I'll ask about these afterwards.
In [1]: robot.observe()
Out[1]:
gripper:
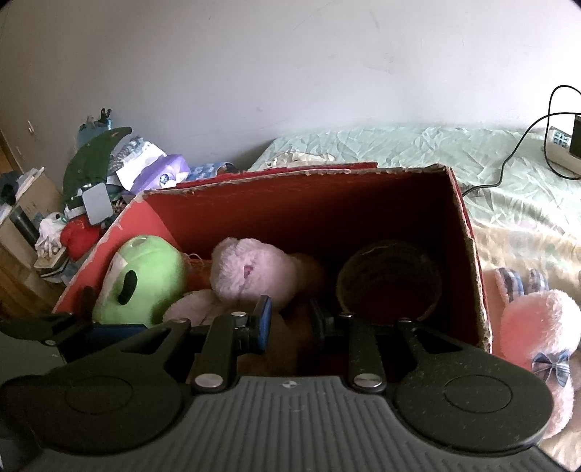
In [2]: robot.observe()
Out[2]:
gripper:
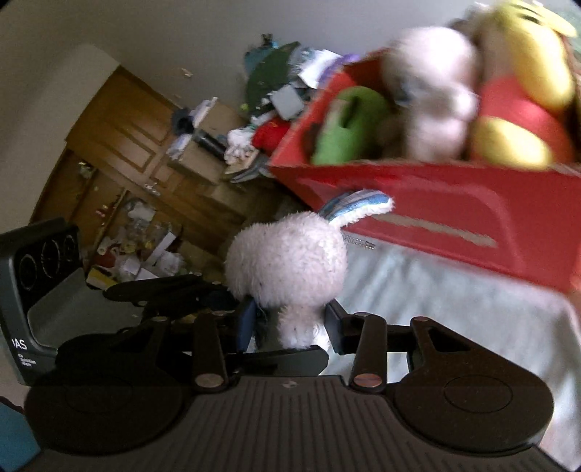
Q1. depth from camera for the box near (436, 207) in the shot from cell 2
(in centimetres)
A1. Looks like 15.1 cm.

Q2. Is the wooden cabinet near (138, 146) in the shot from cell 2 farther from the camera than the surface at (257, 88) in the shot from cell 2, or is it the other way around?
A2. The wooden cabinet near (138, 146) in the shot from cell 2 is the farther one.

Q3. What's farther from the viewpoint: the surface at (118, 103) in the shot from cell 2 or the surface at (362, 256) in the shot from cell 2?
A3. The surface at (118, 103) in the shot from cell 2 is further away.

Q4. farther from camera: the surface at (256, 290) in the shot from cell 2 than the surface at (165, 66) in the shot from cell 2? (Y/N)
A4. N

